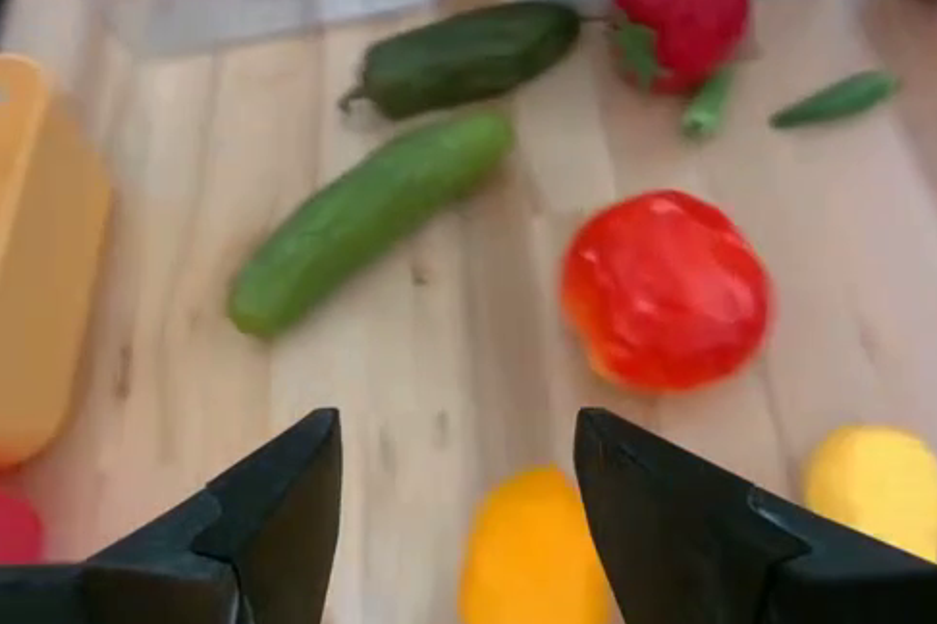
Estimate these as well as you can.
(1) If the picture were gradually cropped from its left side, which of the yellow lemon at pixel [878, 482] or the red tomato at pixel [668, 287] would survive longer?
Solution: the yellow lemon
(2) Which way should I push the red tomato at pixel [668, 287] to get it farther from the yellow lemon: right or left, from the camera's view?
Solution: left
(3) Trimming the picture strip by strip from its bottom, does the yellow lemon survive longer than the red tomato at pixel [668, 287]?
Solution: no
